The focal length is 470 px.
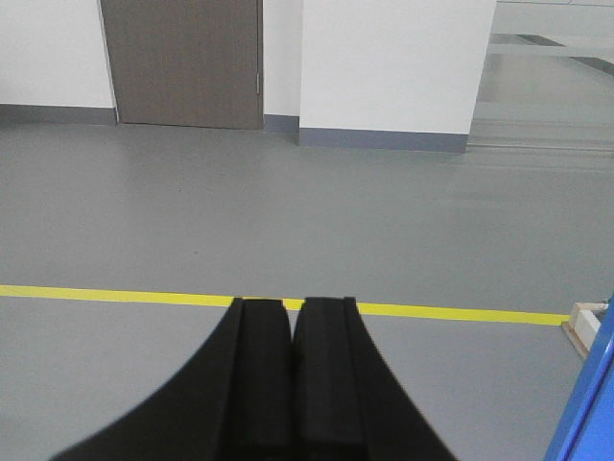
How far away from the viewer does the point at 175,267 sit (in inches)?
64.72

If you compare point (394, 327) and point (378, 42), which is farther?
point (378, 42)

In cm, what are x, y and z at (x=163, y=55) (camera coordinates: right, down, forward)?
(-75.9, -89.4, 275.7)

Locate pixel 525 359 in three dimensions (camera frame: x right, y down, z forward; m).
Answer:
(0.625, 0.406, 1.298)

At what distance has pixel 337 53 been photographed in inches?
96.98

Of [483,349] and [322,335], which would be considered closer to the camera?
[322,335]

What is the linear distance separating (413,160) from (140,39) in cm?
168.1

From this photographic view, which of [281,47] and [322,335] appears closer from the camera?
[322,335]

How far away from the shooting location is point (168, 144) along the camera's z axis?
8.750ft

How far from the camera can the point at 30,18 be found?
2687 mm

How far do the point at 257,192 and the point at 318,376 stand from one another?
2083 millimetres

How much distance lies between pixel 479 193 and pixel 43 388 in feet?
6.095

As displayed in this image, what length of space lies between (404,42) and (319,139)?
66.6cm

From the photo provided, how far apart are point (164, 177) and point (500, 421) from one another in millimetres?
1734

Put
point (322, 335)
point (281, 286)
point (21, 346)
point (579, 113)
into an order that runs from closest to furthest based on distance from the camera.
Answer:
point (322, 335)
point (21, 346)
point (281, 286)
point (579, 113)

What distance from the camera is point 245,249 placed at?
1752mm

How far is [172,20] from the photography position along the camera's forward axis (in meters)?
2.666

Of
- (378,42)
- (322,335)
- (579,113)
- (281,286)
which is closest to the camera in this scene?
(322,335)

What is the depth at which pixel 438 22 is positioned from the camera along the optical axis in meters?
2.365

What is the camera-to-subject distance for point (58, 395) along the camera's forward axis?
1165mm

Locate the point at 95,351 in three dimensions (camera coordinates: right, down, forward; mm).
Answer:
(-539, 384, 1292)

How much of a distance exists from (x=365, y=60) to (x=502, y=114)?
2.805ft

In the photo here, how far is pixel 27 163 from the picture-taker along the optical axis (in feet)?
7.869
